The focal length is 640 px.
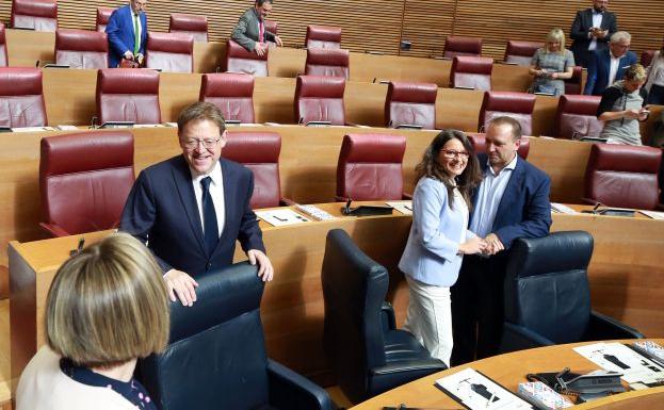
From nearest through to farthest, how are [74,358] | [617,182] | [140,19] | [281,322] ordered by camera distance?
[74,358]
[281,322]
[617,182]
[140,19]

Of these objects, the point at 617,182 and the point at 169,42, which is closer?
the point at 617,182

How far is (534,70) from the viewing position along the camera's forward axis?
17.8 feet

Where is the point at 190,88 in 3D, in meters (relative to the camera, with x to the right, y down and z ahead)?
(-0.97, -0.80, 4.38)

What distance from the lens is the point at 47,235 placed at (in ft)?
8.75

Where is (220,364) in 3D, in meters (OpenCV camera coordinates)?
(-0.30, 0.43, 1.71)

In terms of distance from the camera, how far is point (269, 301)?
250cm

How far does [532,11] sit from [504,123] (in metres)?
5.88

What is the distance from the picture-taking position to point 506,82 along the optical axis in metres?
6.20

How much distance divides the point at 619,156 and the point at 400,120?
5.12ft

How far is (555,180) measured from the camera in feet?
14.1

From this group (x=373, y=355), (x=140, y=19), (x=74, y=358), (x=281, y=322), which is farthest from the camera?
(x=140, y=19)

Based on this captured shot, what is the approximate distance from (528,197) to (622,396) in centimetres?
107

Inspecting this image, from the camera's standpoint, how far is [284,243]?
2494 mm

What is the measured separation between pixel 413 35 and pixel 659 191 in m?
4.45

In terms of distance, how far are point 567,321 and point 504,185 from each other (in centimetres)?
58

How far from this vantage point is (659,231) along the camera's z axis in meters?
3.11

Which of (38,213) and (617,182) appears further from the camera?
(617,182)

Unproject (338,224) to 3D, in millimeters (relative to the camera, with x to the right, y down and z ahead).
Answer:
(27, 80, 2650)

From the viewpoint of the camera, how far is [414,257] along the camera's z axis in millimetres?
2289

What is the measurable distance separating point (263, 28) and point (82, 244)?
3.83 meters

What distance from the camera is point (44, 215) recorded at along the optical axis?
2.60m
